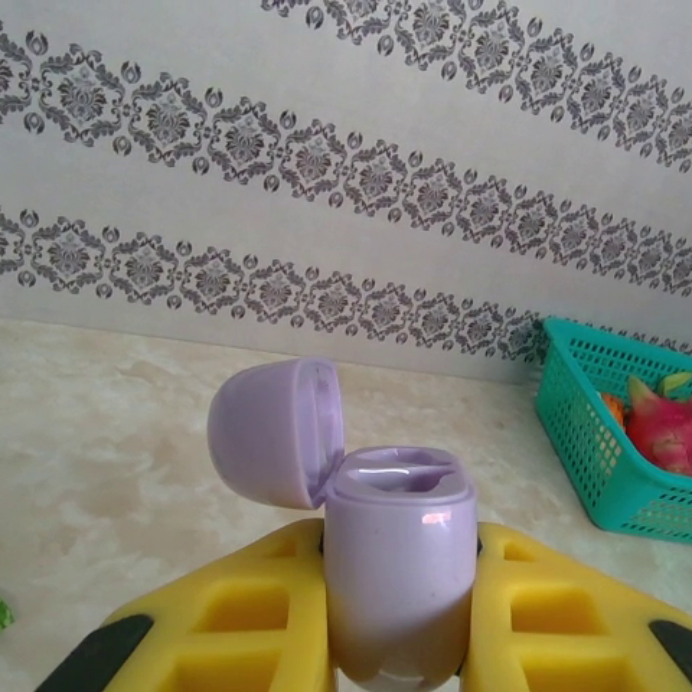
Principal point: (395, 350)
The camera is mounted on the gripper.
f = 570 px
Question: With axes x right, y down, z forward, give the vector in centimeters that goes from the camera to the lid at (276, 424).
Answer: (-1.7, 1.0, 8.0)

